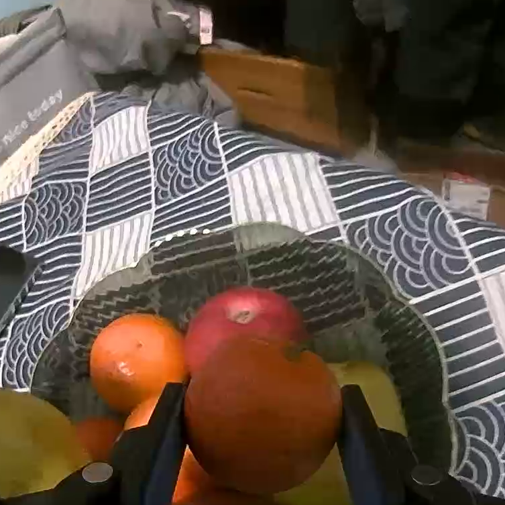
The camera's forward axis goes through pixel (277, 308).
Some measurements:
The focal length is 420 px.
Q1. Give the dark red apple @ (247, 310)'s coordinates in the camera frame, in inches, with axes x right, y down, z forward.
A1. (-0.3, 0.4, 8.5)

